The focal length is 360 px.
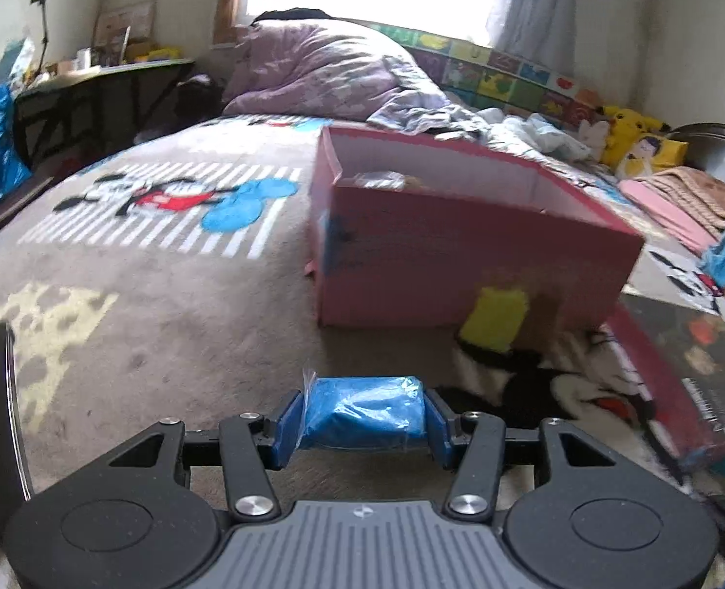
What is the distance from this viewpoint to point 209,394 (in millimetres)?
188

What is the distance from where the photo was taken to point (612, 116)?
1369mm

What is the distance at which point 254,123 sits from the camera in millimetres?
860

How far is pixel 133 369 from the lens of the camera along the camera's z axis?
0.620ft

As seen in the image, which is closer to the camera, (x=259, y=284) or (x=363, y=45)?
(x=259, y=284)

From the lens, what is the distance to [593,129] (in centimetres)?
141.0

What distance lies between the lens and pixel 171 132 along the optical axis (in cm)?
132.8

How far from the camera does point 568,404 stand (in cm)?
22.1

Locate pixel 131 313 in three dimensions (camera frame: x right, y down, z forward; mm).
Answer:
(-168, 12, 228)

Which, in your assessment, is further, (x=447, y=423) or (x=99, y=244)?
(x=99, y=244)

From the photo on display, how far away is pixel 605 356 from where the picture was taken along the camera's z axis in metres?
0.271

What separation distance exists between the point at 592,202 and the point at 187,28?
73.61 inches

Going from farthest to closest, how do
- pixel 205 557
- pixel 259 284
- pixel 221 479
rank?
pixel 259 284 → pixel 221 479 → pixel 205 557

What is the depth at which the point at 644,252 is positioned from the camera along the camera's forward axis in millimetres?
547

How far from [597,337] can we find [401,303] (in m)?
0.202

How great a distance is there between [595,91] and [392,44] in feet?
3.627

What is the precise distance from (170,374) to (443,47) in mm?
1699

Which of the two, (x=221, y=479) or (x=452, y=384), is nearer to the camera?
(x=221, y=479)

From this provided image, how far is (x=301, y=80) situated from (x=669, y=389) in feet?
3.841

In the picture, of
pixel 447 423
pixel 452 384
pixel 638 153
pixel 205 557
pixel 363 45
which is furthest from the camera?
pixel 638 153

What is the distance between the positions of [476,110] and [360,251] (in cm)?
155.6

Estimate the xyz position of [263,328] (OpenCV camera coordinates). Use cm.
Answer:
(-6.7, 2.3, 24.1)

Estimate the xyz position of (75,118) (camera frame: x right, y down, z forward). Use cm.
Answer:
(-143.4, -90.8, 124.2)
